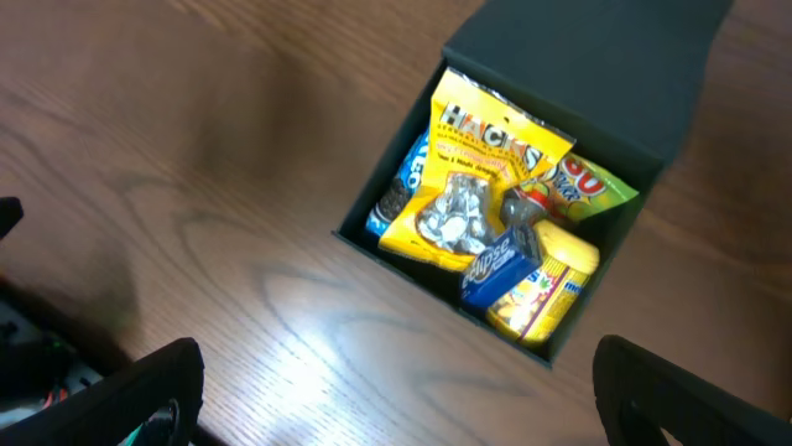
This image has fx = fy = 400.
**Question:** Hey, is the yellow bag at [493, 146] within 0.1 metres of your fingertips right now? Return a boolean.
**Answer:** False

